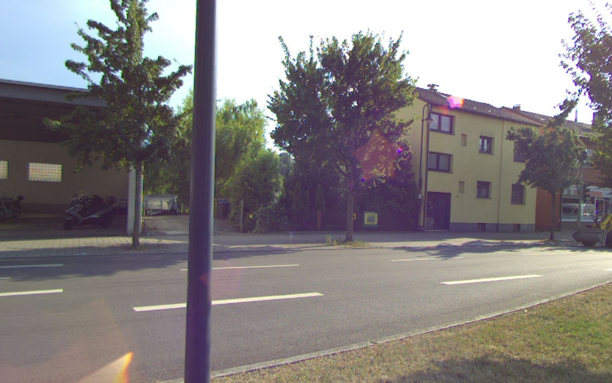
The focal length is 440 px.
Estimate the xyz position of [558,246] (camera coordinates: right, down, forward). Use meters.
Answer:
(10.46, 2.19, 17.61)

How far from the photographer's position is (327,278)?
28.5ft

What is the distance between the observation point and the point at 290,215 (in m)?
21.4

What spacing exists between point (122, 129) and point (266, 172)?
1185 centimetres

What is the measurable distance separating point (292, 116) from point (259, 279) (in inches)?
368

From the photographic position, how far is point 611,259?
13.0m

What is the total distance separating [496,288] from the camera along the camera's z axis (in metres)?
7.81

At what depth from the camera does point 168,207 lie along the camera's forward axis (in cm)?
2545

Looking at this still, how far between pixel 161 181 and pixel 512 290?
28211mm

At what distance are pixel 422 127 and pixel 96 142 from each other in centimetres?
1733

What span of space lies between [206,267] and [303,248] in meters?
5.07

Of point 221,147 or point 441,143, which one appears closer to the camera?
point 441,143

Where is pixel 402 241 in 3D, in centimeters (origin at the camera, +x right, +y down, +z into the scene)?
(402, 200, 1800)

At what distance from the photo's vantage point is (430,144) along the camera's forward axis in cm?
2504

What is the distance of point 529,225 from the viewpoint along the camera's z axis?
29.7 m

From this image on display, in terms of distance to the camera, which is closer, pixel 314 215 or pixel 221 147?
pixel 314 215

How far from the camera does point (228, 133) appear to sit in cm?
2692

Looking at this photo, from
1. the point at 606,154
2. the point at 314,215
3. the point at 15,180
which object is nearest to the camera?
the point at 606,154

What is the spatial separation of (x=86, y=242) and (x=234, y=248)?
4534 mm

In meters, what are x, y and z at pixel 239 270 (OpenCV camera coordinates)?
(-1.47, 1.65, 9.58)

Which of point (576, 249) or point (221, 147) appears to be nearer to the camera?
point (576, 249)

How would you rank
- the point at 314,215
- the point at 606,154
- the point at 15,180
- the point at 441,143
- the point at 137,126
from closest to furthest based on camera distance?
the point at 606,154 → the point at 137,126 → the point at 314,215 → the point at 441,143 → the point at 15,180

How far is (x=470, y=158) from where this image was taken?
26719 millimetres
